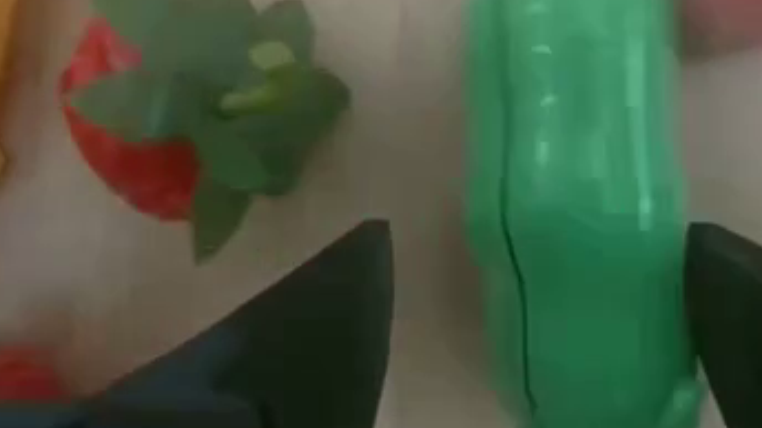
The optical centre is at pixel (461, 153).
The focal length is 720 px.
[request] In millimeters, what is the displacement from the camera's optical center to the green pod? Use the axes x forward, y left, z up.
[reply] [96, -16, -9]
